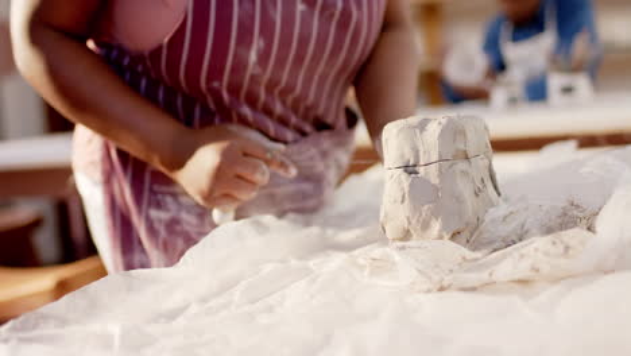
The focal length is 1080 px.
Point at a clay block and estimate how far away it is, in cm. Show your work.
Pixel: (437, 178)
Edge pixels: (419, 239), (453, 117)
Apparent size = √((453 − 419)² + (239 − 117)²) = 127 px
True size ≈ 14.0 cm
Distance from the camera = focal length × true size ÷ apparent size = 1080 × 14.0 ÷ 127 = 119.1 cm
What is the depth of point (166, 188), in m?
1.624
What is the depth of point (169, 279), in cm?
124.6
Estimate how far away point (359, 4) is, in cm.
160.1
